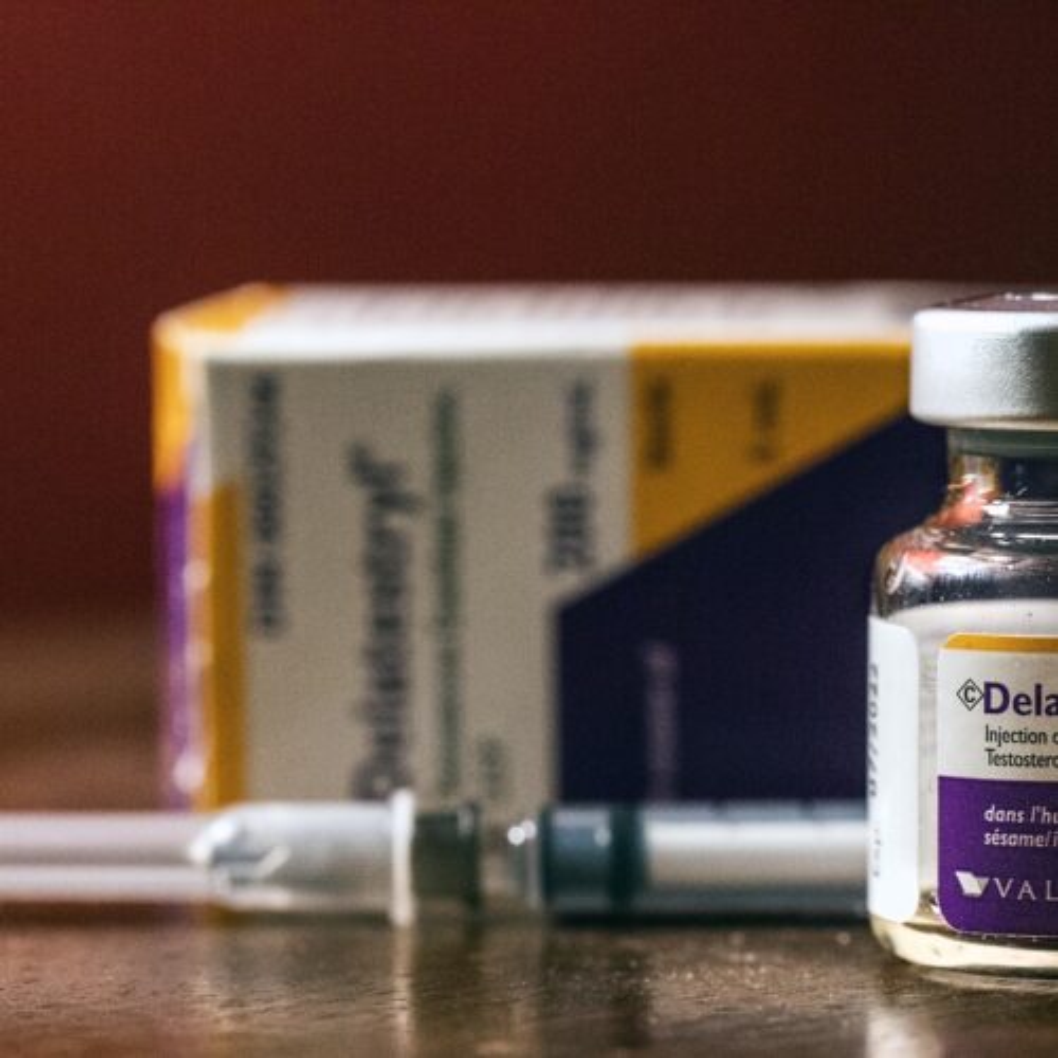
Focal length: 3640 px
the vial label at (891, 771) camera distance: 25.1 cm
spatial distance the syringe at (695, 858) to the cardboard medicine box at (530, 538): 3.4 cm
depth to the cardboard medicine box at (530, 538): 29.2 cm
